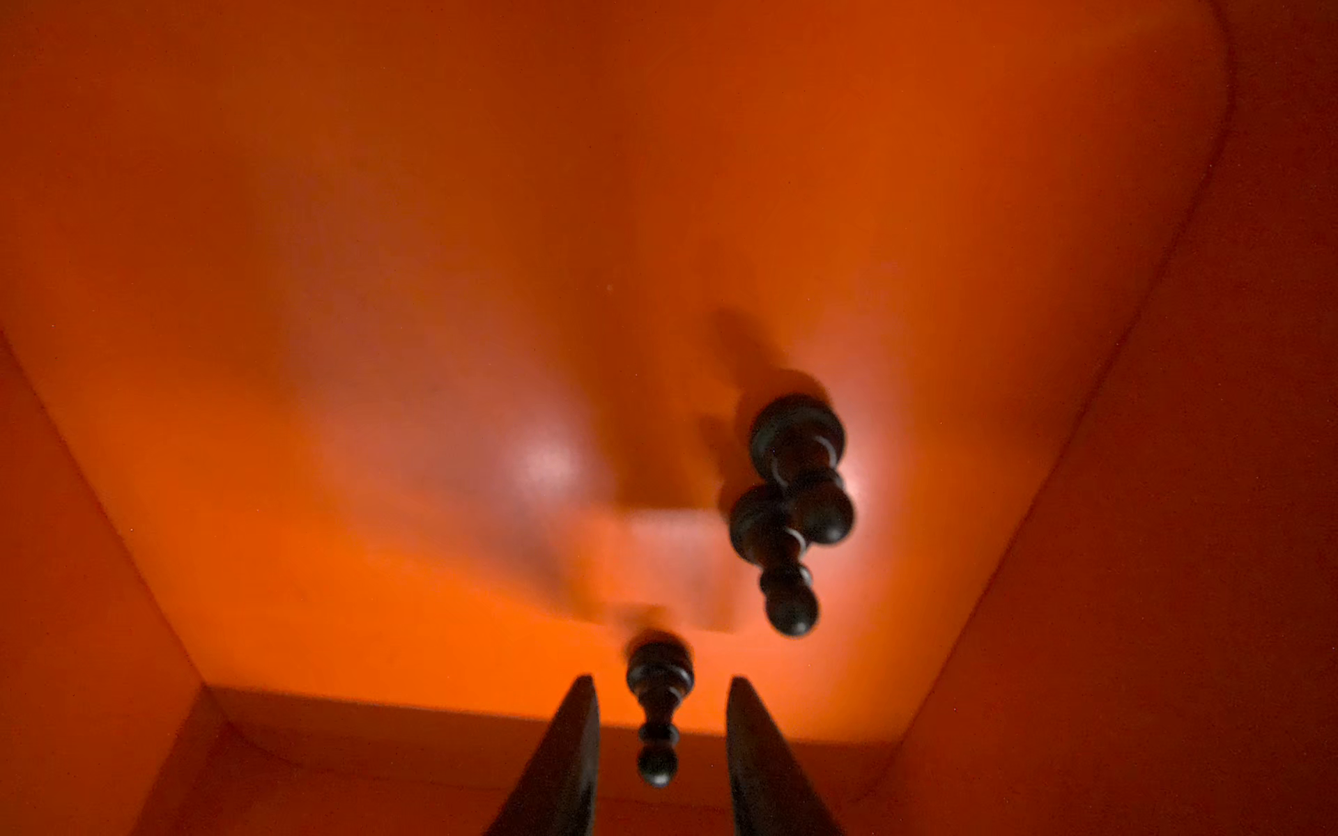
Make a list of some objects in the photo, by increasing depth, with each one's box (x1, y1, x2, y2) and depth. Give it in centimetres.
1. black chess pawn: [749, 394, 855, 545], 7.2 cm
2. black chess pawn: [730, 483, 819, 637], 8.1 cm
3. black chess pawn: [626, 635, 695, 788], 10.5 cm

